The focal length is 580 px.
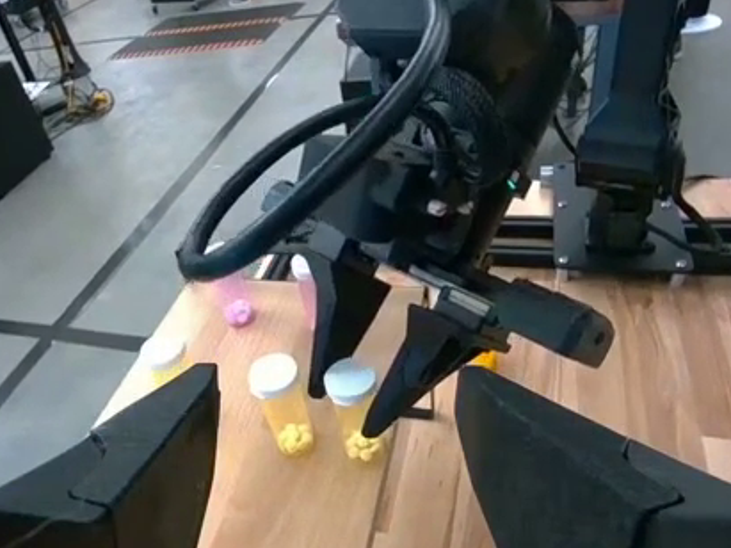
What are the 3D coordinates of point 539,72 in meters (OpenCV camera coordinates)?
(0.070, -0.083, 0.249)

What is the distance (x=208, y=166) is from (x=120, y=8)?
11.183 feet

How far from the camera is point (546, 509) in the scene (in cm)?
8.0

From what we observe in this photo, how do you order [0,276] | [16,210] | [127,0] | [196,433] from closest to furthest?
[196,433]
[0,276]
[16,210]
[127,0]

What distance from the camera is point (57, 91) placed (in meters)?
3.484

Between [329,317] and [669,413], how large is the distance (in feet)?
1.109

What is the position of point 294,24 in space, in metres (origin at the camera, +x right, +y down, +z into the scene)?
(-0.529, -1.822, 4.215)

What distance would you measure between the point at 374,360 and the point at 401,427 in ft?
0.502

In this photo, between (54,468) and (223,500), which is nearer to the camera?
(54,468)

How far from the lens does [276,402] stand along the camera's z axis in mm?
299

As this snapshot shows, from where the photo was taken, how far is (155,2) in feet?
16.594

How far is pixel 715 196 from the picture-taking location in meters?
0.687

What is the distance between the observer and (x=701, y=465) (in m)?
0.451

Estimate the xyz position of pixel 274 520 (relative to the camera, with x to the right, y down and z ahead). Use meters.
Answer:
(-0.047, 0.128, 0.292)

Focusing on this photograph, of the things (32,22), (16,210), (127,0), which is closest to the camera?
(16,210)

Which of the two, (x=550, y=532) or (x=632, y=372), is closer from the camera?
(x=550, y=532)

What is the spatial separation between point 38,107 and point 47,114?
66mm

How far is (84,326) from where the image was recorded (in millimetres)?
1935

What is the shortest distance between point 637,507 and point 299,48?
13.303 ft

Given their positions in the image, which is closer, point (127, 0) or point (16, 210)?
point (16, 210)

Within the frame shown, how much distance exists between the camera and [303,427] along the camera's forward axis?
12.82 inches

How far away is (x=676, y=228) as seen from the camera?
0.618m

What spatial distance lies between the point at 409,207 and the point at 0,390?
1952mm
